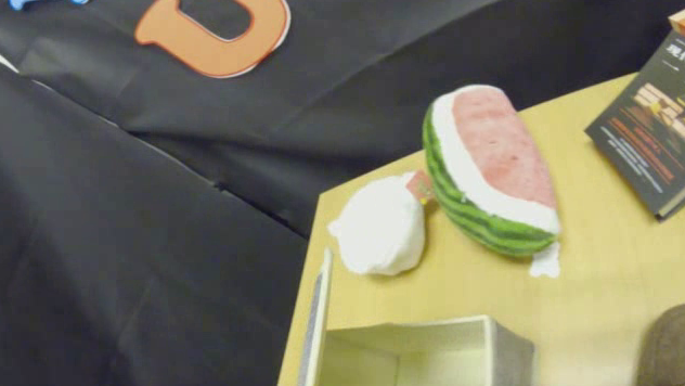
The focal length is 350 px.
As for the spot at (287, 247) and the watermelon toy at (491, 171), the farther away is the spot at (287, 247).
Straight-line distance, the spot at (130, 43) to the watermelon toy at (491, 171): 78.6 centimetres.
Seen from the camera, of the spot at (230, 356) and the spot at (130, 43) the further one is the spot at (230, 356).
The spot at (92, 299) is at a depth of 66.2 centimetres.
In this image, the depth of the spot at (26, 329) is roughly 51.7 centimetres.
